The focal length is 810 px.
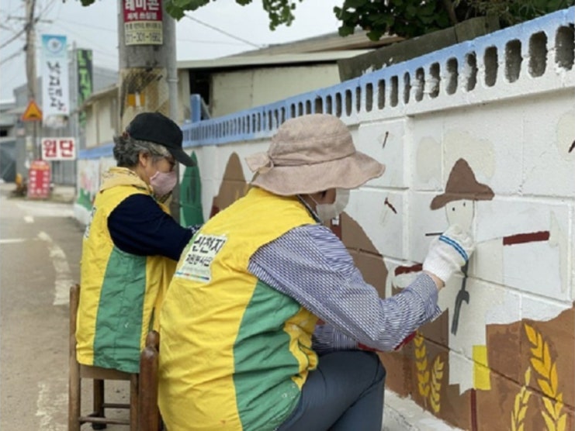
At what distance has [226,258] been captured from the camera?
8.15 feet

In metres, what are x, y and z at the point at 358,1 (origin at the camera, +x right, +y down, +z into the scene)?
(0.48, -1.43, 5.43)

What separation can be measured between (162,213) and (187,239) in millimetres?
170

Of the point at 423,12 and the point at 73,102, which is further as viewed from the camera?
the point at 73,102

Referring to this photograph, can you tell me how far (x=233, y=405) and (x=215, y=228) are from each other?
1.85ft

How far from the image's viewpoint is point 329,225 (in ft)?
15.0

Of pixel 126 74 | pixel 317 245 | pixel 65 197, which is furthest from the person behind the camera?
pixel 65 197

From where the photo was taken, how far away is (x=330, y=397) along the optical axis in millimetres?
2658

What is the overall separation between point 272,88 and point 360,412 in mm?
10220

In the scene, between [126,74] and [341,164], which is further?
[126,74]

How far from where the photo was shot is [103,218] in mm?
3551

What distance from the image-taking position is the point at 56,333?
7.01 meters

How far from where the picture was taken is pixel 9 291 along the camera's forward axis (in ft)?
29.9

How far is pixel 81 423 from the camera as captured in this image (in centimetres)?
413

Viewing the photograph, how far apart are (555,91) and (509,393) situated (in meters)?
1.05

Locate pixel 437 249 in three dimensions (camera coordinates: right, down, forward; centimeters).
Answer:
(52, 12, 285)

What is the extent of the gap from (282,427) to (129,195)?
1.37 m

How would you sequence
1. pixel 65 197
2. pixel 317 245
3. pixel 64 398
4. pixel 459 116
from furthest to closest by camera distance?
pixel 65 197
pixel 64 398
pixel 459 116
pixel 317 245

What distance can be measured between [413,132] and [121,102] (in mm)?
3622

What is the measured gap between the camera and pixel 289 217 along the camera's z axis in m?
2.52

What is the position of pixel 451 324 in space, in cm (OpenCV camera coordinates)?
(65, 44, 324)

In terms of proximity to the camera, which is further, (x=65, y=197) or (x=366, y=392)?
(x=65, y=197)

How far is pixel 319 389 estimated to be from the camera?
8.65ft
